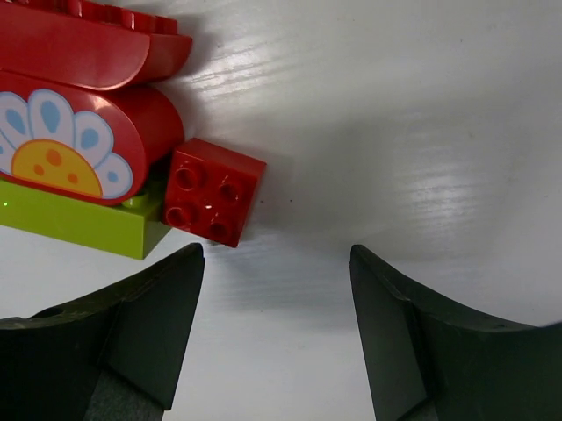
[request] Determine if the small red plastic brick at (213, 181) is positioned left of the end effector.
[reply] yes
